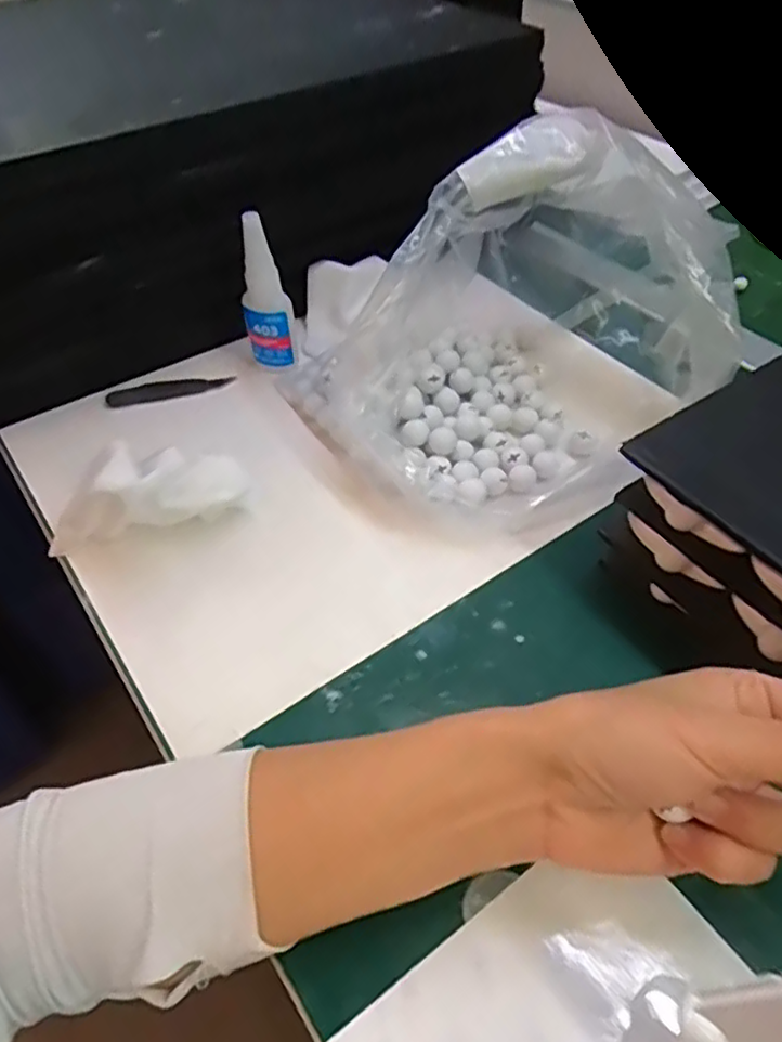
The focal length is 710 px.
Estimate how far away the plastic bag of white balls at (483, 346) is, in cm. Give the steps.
Edge pixels: (374, 482), (680, 180)
True size ≈ 26.3 cm
Apparent size = √((680 - 374)² + (482 - 180)²) = 430 px
Distance = focal length · true size / apparent size = 710 · 26.3 / 430 = 43.4 cm
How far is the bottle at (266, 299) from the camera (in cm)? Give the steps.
Edge pixels: (250, 210), (278, 370)
True size ≈ 10.7 cm
Apparent size = √((278 - 250)² + (370 - 210)²) = 162 px
Distance = focal length · true size / apparent size = 710 · 10.7 / 162 = 46.9 cm
